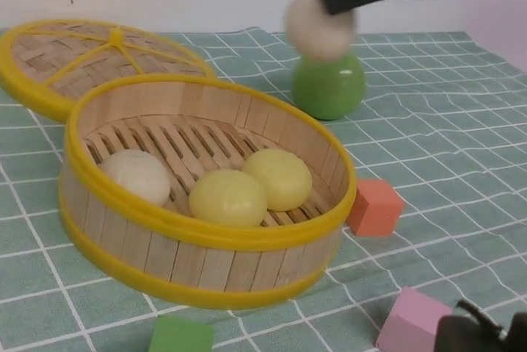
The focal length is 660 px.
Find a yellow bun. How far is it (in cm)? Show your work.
Pixel: (227, 195)
Edges: (190, 192), (265, 203)
Size in the image = √((265 - 190)² + (203 - 192)²) = 76 px
Real size ≈ 5.3 cm
Depth = focal length × real size / size in the image = 660 × 5.3 / 76 = 46.0 cm
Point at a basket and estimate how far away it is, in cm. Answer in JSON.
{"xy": [197, 120], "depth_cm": 60.3}
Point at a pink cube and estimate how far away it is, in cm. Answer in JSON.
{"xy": [409, 330], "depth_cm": 42.7}
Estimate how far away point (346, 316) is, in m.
0.47
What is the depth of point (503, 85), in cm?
101.6
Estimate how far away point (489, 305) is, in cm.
52.7
